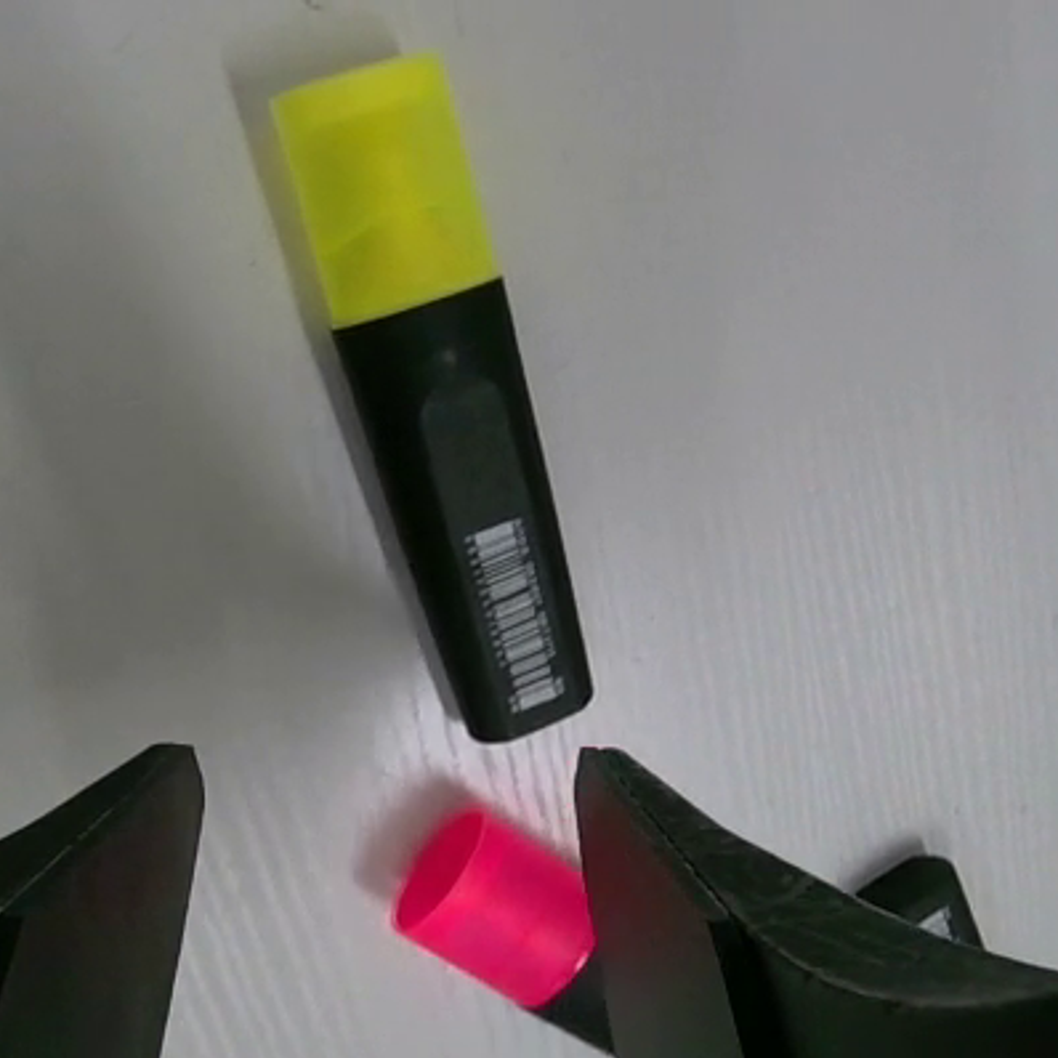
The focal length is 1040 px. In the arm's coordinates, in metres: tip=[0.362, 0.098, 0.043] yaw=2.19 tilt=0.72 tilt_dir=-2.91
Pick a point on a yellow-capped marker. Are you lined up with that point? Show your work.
Yellow-capped marker: at (431, 400)
Going straight down, the gripper lands at: (333, 709)
Gap right in the picture ≈ 0.013 m
Gap up in the picture ≈ 0.051 m
Picture right, in the arm's axes = (cos(yaw), sin(yaw)) = (cos(2.19), sin(2.19)) = (-0.580, 0.814)
Picture up, in the arm's axes = (-sin(yaw), cos(yaw)) = (-0.814, -0.580)
Move = gap right * picture right + gap up * picture up = 0.013 * (-0.580, 0.814) + 0.051 * (-0.814, -0.580) = (-0.049, -0.019) m
Goal = tip + move = (0.362, 0.098) + (-0.049, -0.019) = (0.313, 0.079) m
Length of the move = sqrt((-0.049)^2 + (-0.019)^2) = 0.053 m
Lined up (within 0.02 m)? 0.053 >= 0.02, so no
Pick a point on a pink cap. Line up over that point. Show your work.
Pink cap: at (495, 907)
Going straight down, the gripper lands at: (333, 709)
Gap right in the picture ≈ 0.024 m
Gap up in the picture ≈ -0.035 m
Picture right, in the arm's axes = (cos(yaw), sin(yaw)) = (cos(2.19), sin(2.19)) = (-0.580, 0.814)
Picture up, in the arm's axes = (-sin(yaw), cos(yaw)) = (-0.814, -0.580)
Move = gap right * picture right + gap up * picture up = 0.024 * (-0.580, 0.814) + (-0.035) * (-0.814, -0.580) = (0.015, 0.040) m
Goal = tip + move = (0.362, 0.098) + (0.015, 0.040) = (0.377, 0.138) m
Length of the move = sqrt(0.015^2 + 0.040^2) = 0.043 m
Lined up to begin with (within 0.02 m)? 0.043 >= 0.02, so no
